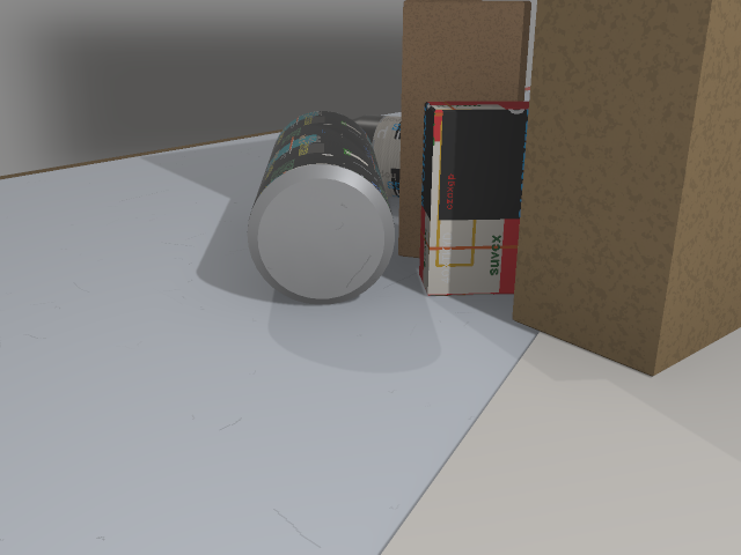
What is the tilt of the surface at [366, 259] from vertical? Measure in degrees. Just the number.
0
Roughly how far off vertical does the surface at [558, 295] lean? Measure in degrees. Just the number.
0
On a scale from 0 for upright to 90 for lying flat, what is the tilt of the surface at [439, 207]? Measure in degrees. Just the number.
0
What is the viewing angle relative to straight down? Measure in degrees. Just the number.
69
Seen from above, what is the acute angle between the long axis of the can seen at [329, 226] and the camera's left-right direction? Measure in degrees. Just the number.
87
